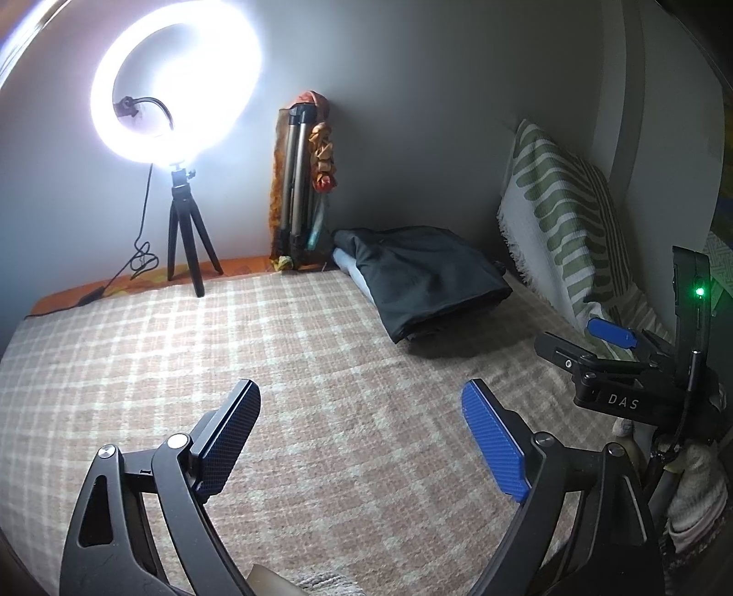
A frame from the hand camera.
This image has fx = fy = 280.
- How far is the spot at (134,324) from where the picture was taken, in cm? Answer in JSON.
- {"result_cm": 31}
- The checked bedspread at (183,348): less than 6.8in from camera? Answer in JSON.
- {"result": false}
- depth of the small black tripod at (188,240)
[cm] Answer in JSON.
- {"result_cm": 35}
